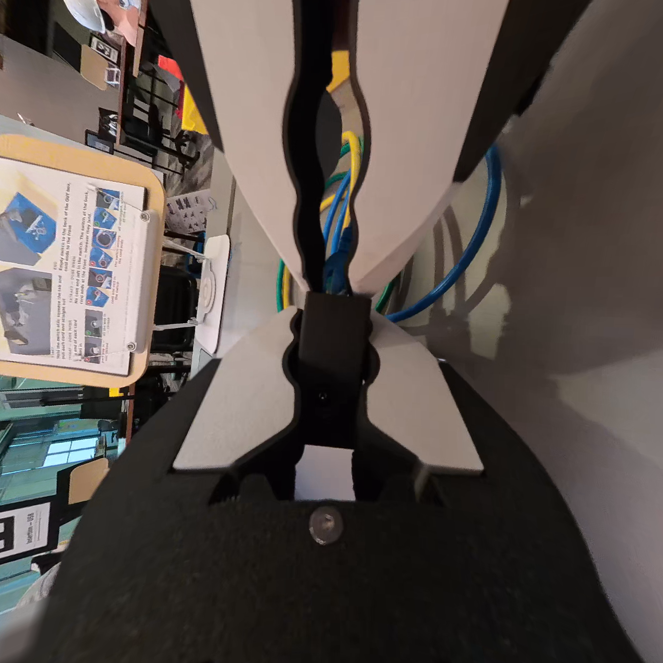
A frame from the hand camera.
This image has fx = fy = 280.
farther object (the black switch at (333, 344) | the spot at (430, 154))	The black switch at (333, 344)
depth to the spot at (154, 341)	65.5 inches
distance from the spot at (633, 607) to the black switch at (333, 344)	6.1 inches
